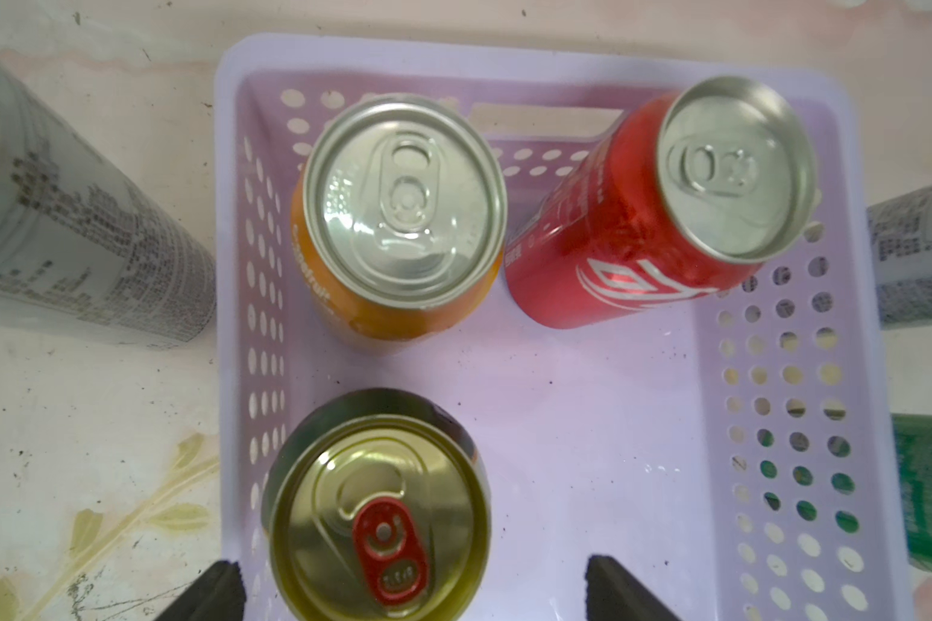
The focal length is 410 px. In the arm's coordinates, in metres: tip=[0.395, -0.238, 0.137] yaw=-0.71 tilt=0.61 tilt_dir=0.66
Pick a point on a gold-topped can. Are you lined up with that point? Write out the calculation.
Gold-topped can: at (380, 520)
Going straight down, the gripper lands at: (410, 572)
Error right in the picture ~ -0.008 m
Error up in the picture ~ 0.012 m
Picture right, in the arm's axes = (cos(yaw), sin(yaw)) = (cos(-0.71), sin(-0.71)) = (0.758, -0.652)
Picture up, in the arm's axes = (-sin(yaw), cos(yaw)) = (0.652, 0.758)
Move = error right * picture right + error up * picture up = -0.008 * (0.758, -0.652) + 0.012 * (0.652, 0.758) = (0.002, 0.014) m
New position = tip + move = (0.395, -0.238) + (0.002, 0.014) = (0.397, -0.224) m
Distance to move = sqrt(0.002**2 + 0.014**2) = 0.014 m
Lined up (within 0.02 m)? 0.014 < 0.02, so yes
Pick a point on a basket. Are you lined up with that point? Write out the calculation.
Basket: at (781, 375)
Going straight down, the gripper lands at: (410, 572)
Error right in the picture ~ 0.190 m
Error up in the picture ~ 0.052 m
Picture right, in the arm's axes = (cos(yaw), sin(yaw)) = (cos(-0.71), sin(-0.71)) = (0.758, -0.652)
Picture up, in the arm's axes = (-sin(yaw), cos(yaw)) = (0.652, 0.758)
Move = error right * picture right + error up * picture up = 0.190 * (0.758, -0.652) + 0.052 * (0.652, 0.758) = (0.178, -0.084) m
New position = tip + move = (0.395, -0.238) + (0.178, -0.084) = (0.573, -0.322) m
Distance to move = sqrt(0.178**2 + (-0.084)**2) = 0.197 m
Lined up (within 0.02 m)? 0.197 >= 0.02, so no
